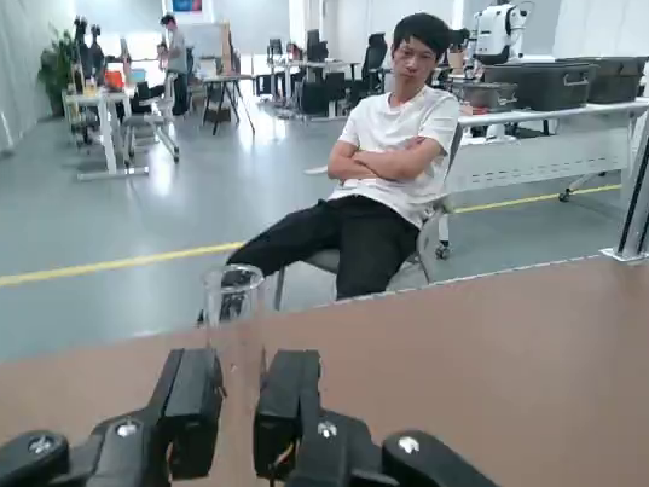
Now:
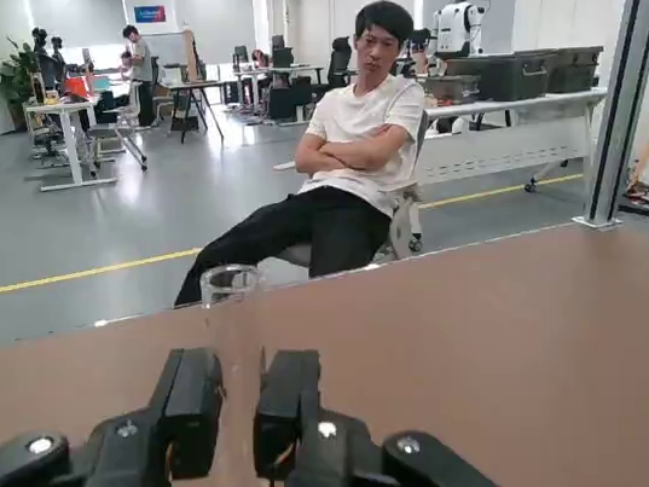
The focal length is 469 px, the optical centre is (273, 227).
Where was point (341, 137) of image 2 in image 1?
[374, 146]
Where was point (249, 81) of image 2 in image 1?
[282, 74]
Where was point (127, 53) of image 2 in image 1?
[163, 44]
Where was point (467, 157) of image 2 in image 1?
[500, 166]
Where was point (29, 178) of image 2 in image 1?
[66, 165]
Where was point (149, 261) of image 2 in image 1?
[179, 254]
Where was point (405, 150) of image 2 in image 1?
[437, 163]
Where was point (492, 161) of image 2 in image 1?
[526, 170]
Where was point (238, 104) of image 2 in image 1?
[270, 97]
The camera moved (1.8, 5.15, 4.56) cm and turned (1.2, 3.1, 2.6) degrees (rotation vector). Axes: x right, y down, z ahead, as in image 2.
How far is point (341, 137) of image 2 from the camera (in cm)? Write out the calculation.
Match in image 1: (374, 146)
Lens distortion: small
With the camera's turn undone = (374, 146) rotated by (-1.2, -3.1, -2.6) degrees = (344, 153)
Parallax in y = 153 − 137 = 16 px
Pixels from centre = 153 − 227 = -74 px
Depth = (focal length × move down − pixels from centre × move ahead) ÷ parallax = (469 × 5.15 − (-74) × 4.56) ÷ 16 = (2415.35 − (-337.44)) ÷ 16 = 2752.79 ÷ 16 = 172.0 cm
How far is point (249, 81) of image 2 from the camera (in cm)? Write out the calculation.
Match in image 1: (282, 74)
Lens distortion: small
With the camera's turn undone = (282, 74) rotated by (-1.2, -3.1, -2.6) degrees = (250, 85)
Parallax in y = 85 − 81 = 4 px, too small to triangulate
Depth ≈ 688.4 cm
